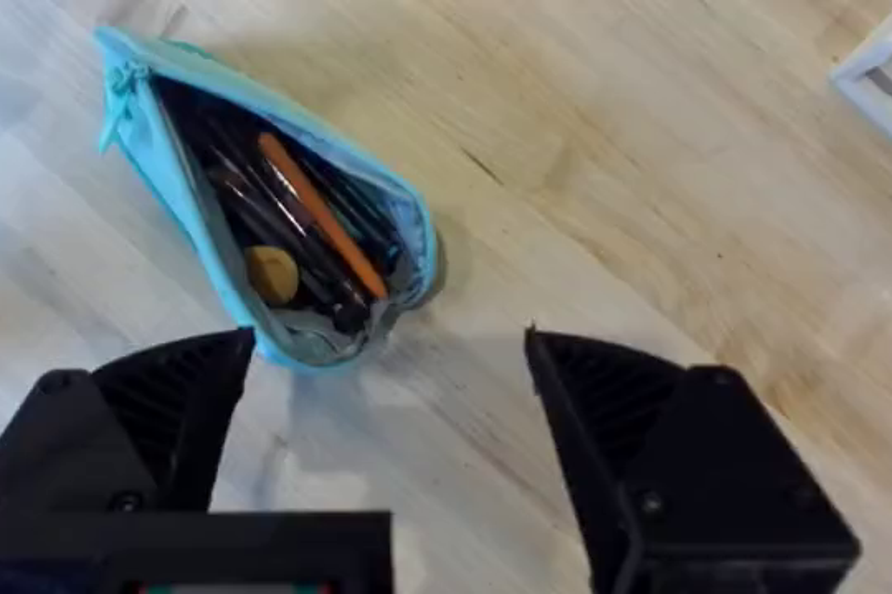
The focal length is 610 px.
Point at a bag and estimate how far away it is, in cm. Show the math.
Pixel: (402, 223)
Opposite edges: (146, 38), (389, 332)
Span in the image = √((389 - 146)² + (332 - 38)²) = 381 px
Real span ≈ 20.9 cm
Distance = focal length · real span / span in the image = 610 · 20.9 / 381 = 33.5 cm
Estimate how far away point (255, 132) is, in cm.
34.1
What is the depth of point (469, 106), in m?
0.382
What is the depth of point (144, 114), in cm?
30.6
